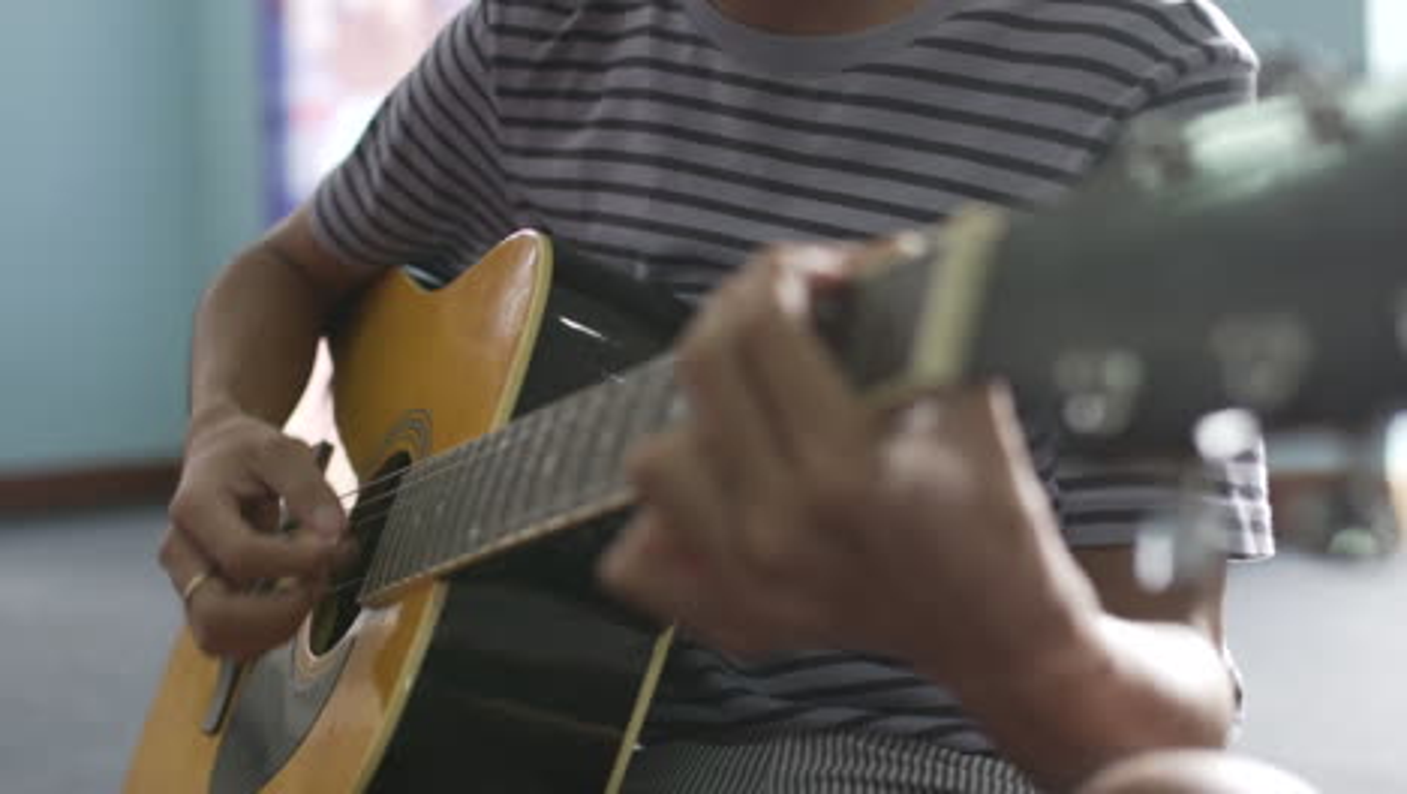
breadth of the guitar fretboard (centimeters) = 4.7
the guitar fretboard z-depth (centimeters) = 110.8
